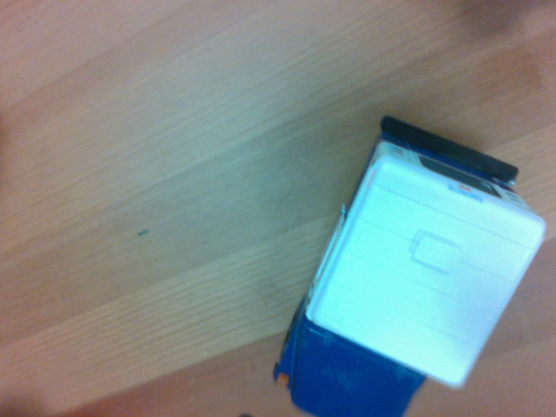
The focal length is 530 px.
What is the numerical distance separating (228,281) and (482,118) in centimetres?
13.9

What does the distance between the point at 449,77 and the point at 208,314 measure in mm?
160

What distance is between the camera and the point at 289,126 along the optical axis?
0.235m

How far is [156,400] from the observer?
0.942ft

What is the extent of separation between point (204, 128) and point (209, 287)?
0.262ft

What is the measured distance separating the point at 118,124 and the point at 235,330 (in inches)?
4.60

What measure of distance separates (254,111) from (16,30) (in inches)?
4.51

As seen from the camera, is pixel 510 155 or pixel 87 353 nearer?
pixel 510 155

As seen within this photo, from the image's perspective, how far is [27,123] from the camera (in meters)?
0.253

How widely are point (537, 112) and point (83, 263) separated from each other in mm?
222

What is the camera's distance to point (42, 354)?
0.288m

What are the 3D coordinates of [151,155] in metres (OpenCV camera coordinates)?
(-0.060, -0.023, 0.249)

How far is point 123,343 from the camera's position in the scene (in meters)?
0.280

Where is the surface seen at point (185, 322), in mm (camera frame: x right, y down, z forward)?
(-48, 61, 272)

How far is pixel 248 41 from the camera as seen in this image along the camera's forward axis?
0.230 metres

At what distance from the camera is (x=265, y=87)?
23.3 cm

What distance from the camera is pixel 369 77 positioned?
226 millimetres

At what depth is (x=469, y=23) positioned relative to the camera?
21.4 centimetres

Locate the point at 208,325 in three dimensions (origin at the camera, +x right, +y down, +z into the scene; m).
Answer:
(-0.036, 0.062, 0.271)

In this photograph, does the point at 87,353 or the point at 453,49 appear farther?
the point at 87,353
